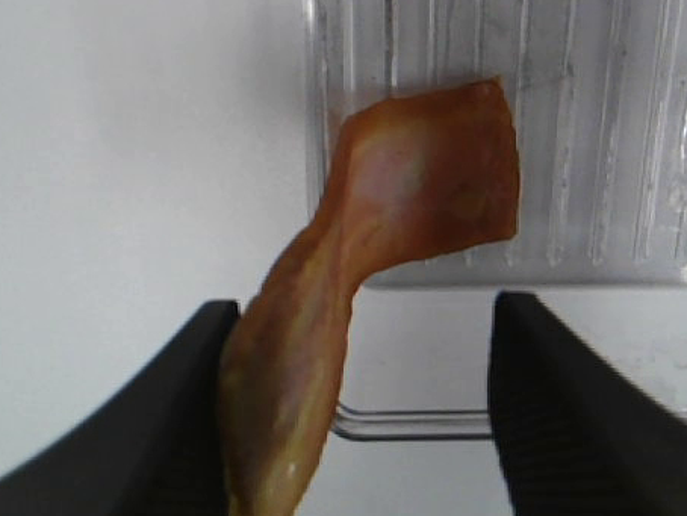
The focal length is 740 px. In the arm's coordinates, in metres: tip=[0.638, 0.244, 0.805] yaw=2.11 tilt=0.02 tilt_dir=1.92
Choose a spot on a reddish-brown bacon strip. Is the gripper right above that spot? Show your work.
Reddish-brown bacon strip: at (395, 192)
Going straight down, the gripper lands at: (353, 197)
Error right in the picture ≈ 0.010 m
Error up in the picture ≈ -0.003 m
Picture right, in the arm's axes = (cos(yaw), sin(yaw)) = (cos(2.11), sin(2.11)) = (-0.513, 0.858)
Picture up, in the arm's axes = (-sin(yaw), cos(yaw)) = (-0.858, -0.513)
Move = error right × picture right + error up × picture up = 0.010 × (-0.513, 0.858) + (-0.003) × (-0.858, -0.513) = (-0.003, 0.010) m
Goal = tip + move = (0.638, 0.244) + (-0.003, 0.010) = (0.635, 0.254) m
Length of the move = √((-0.003)² + 0.010²) = 0.010 m
Lined up (within 0.02 m)? 0.010 < 0.02, so yes
